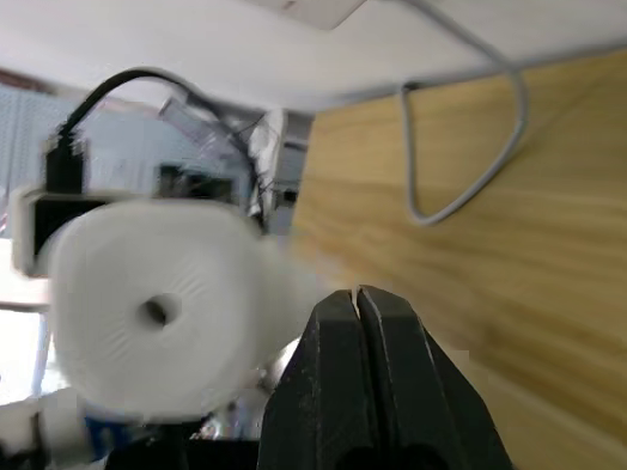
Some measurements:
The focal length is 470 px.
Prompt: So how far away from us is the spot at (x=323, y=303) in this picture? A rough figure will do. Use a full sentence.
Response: Looking through the camera, the spot at (x=323, y=303) is about 9 cm away.

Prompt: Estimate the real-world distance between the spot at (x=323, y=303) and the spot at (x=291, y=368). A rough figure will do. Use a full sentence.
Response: Taking depth into account, the spot at (x=323, y=303) and the spot at (x=291, y=368) are 2 cm apart.

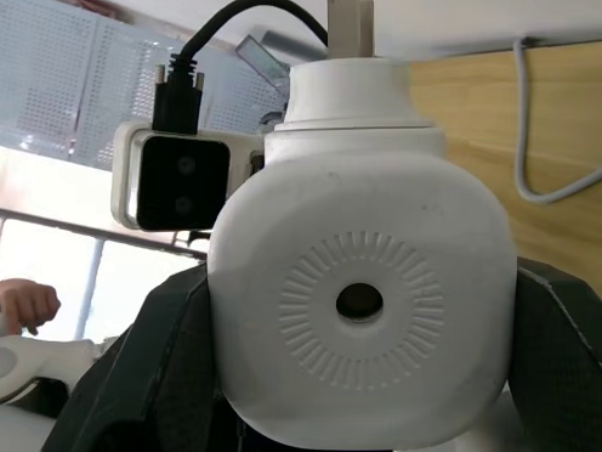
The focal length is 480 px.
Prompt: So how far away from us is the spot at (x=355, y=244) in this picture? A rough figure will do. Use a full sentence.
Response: Looking through the camera, the spot at (x=355, y=244) is about 8 cm away.

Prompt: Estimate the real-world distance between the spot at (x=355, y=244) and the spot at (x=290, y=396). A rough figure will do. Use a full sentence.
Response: Taking depth into account, the spot at (x=355, y=244) and the spot at (x=290, y=396) are 3 cm apart.

